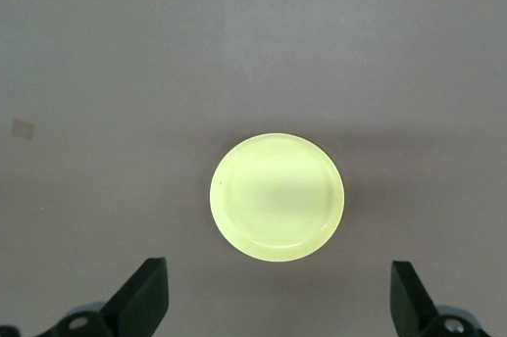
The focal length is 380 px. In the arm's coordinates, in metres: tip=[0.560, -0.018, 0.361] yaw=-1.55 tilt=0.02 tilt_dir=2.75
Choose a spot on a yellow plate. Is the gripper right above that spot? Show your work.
Yellow plate: pixel (278, 192)
Spot straight below the gripper: (299, 139)
Gap right in the picture ~ -0.031 m
Gap up in the picture ~ -0.076 m
Picture right, in the arm's axes = (cos(yaw), sin(yaw)) = (cos(-1.55), sin(-1.55)) = (0.021, -1.000)
Picture up, in the arm's axes = (-sin(yaw), cos(yaw)) = (1.000, 0.021)
Move = gap right * picture right + gap up * picture up = -0.031 * (0.021, -1.000) + (-0.076) * (1.000, 0.021) = (-0.077, 0.029) m
Goal = tip + move = (0.560, -0.018) + (-0.077, 0.029) = (0.483, 0.011) m
Length of the move = sqrt((-0.077)**2 + 0.029**2) = 0.082 m
Lined up (within 0.02 m)? 0.082 >= 0.02, so no
